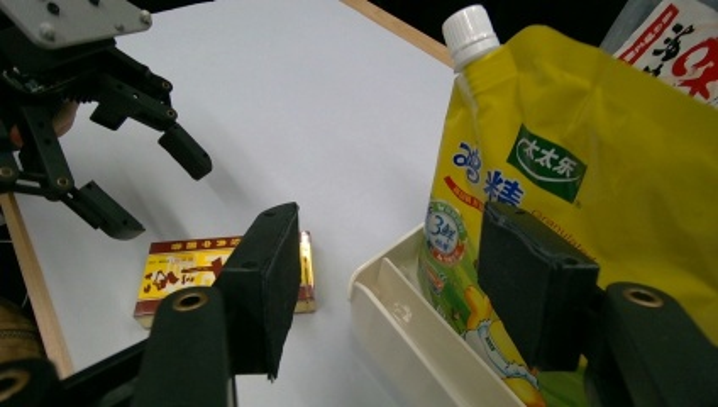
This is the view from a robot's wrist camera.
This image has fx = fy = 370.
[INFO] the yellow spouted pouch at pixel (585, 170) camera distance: 13 cm.
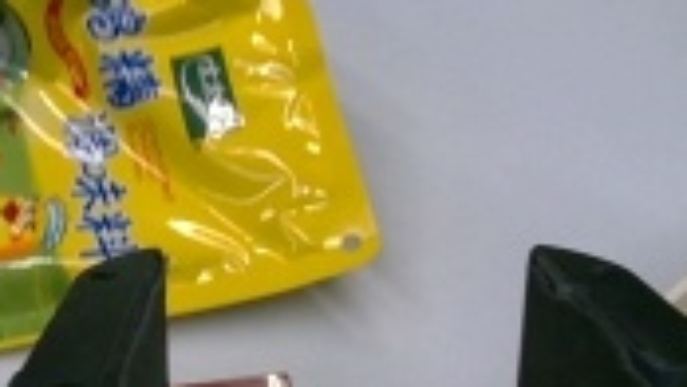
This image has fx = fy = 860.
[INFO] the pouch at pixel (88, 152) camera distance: 30 cm.
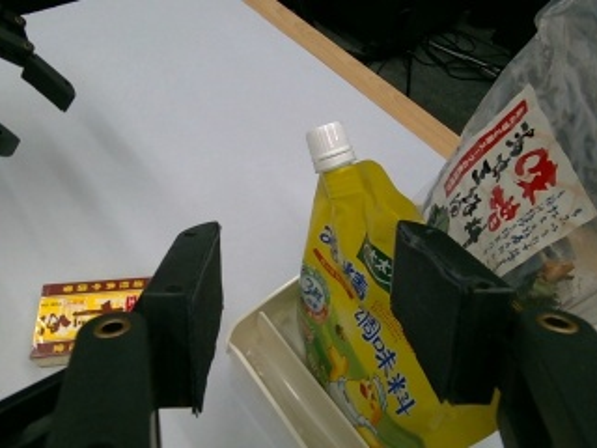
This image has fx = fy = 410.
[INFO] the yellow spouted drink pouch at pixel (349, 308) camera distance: 24 cm.
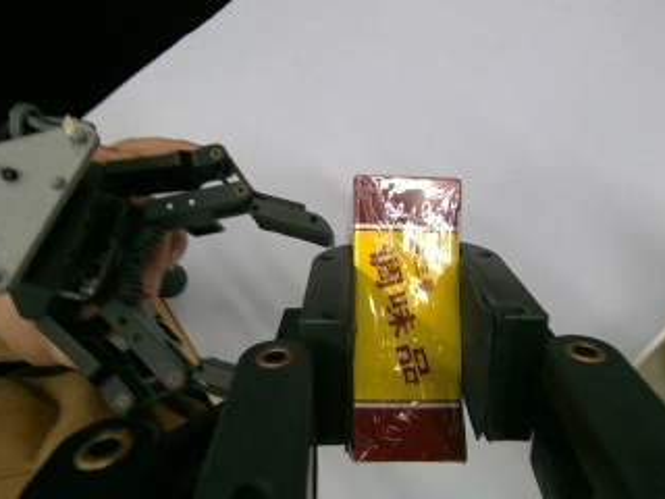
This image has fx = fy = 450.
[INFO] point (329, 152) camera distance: 40 cm.
